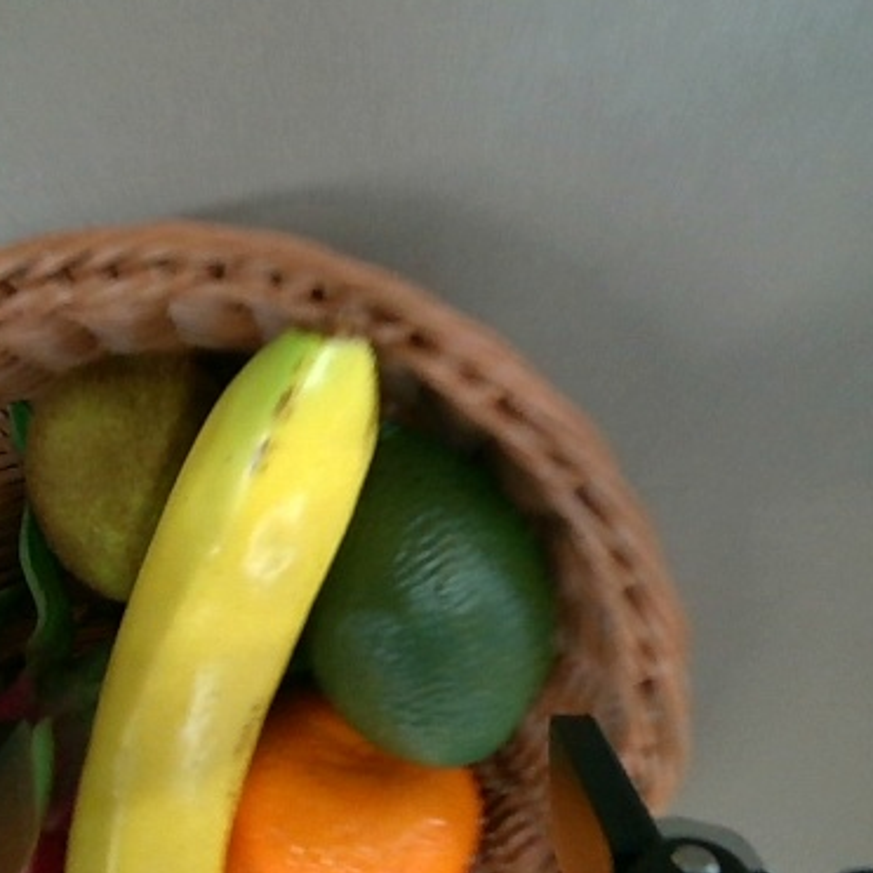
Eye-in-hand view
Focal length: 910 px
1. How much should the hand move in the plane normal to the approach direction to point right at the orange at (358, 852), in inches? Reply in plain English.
To center the orange at (358, 852) on the tool axis, the gripper moves 0.5 in right and 2.4 in down.
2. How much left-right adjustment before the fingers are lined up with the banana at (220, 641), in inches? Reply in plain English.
The lateral offset of the banana at (220, 641) from the gripper fingertips is 0.7 in left.
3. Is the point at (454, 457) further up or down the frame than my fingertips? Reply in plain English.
The point at (454, 457) is further up in the frame.
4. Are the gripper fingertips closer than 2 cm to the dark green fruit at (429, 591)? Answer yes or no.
no
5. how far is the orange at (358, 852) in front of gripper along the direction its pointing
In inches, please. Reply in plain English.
Ignoring sideways offset, the orange at (358, 852) is ahead of the fingertips along the approach axis by 2.3 in.
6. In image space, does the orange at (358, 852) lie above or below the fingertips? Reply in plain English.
The orange at (358, 852) appears below the fingertips in the picture.
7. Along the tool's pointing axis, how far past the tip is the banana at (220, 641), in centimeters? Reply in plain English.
Moving straight along its axis, the tool tip reaches the level of the banana at (220, 641) after 3.3 cm.
